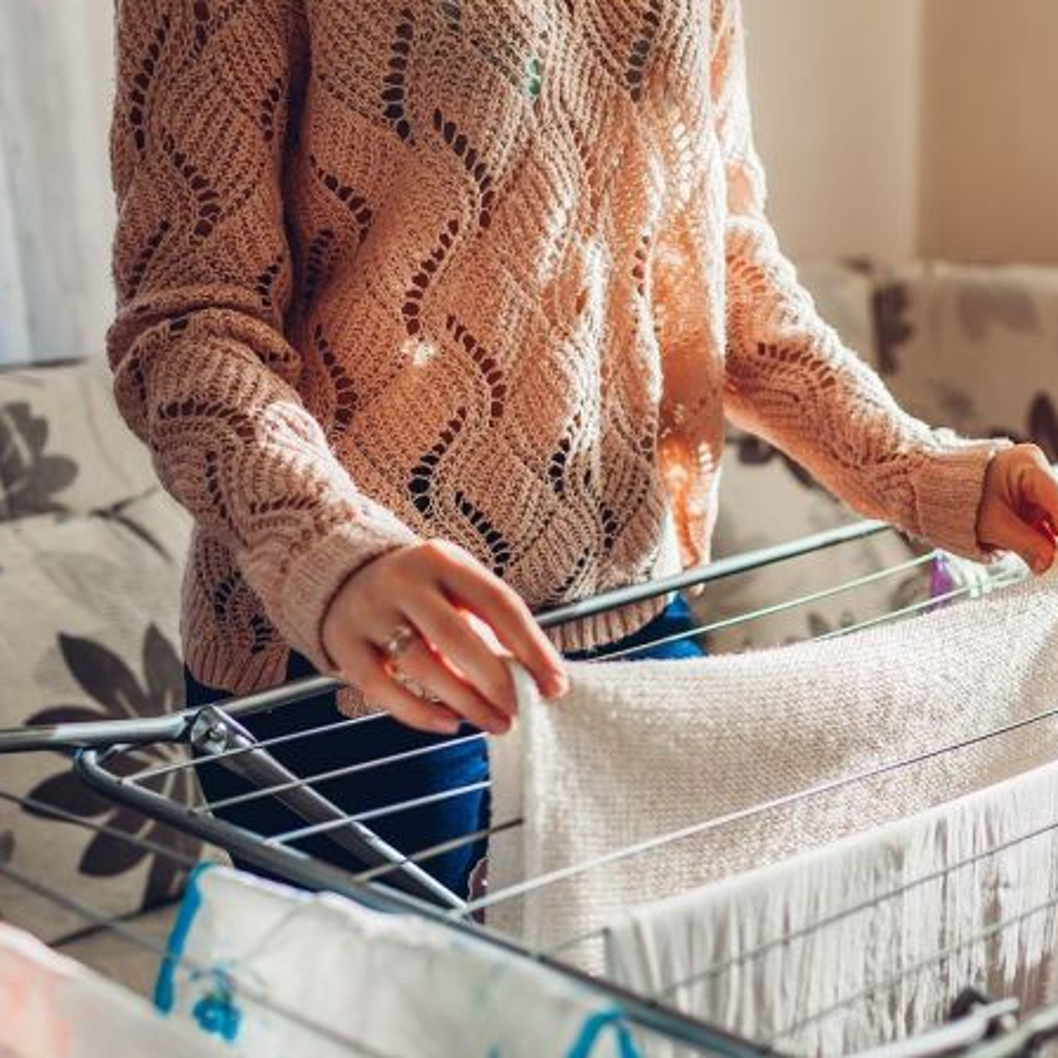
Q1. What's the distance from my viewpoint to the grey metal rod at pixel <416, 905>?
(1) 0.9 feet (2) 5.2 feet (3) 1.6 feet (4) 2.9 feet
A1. (2) 5.2 feet

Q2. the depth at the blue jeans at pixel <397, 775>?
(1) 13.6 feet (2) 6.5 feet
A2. (2) 6.5 feet

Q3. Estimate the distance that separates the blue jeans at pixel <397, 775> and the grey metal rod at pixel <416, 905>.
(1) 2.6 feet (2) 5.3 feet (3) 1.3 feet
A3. (3) 1.3 feet

